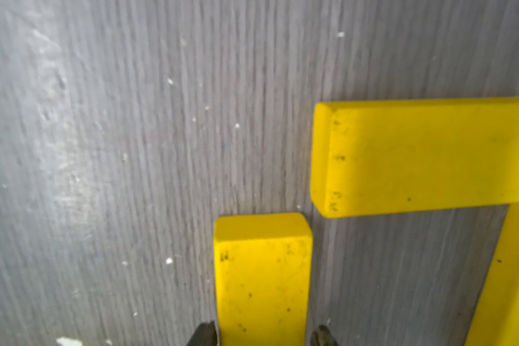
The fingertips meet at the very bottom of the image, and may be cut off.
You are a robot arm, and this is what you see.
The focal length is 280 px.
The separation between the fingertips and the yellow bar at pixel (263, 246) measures 1.5 inches.
